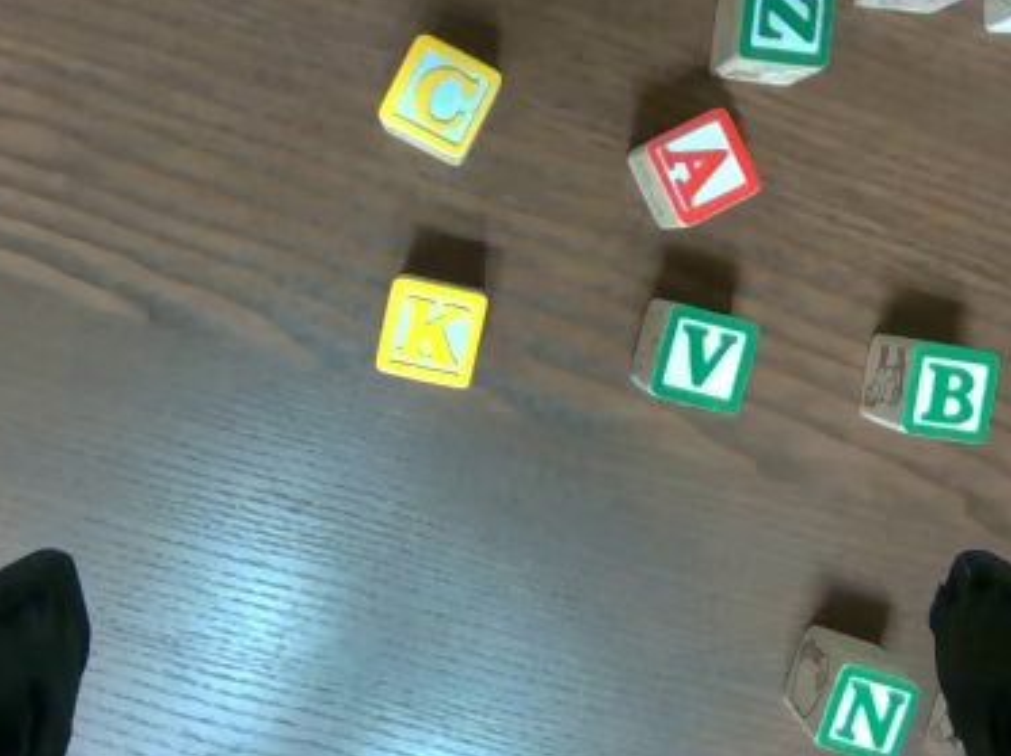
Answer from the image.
1. If someone viewed this photo upside down, would the red-lettered cube at (692, 169) look lower than the yellow block at (432, 329) to them?
Options: no | yes
yes
2. If this photo were flipped upside down, would the yellow block at (432, 329) appear below the yellow cube at (445, 88)?
Options: no | yes
no
3. To slide the red-lettered cube at (692, 169) horizontally in the image until it touches the yellow cube at (445, 88), which way does the red-lettered cube at (692, 169) move, right or left?
Options: left | right
left
4. Working right-to-left across the frame, which of the yellow cube at (445, 88) and the red-lettered cube at (692, 169) gets handled last, the yellow cube at (445, 88) or the red-lettered cube at (692, 169)?
Options: the red-lettered cube | the yellow cube
the yellow cube
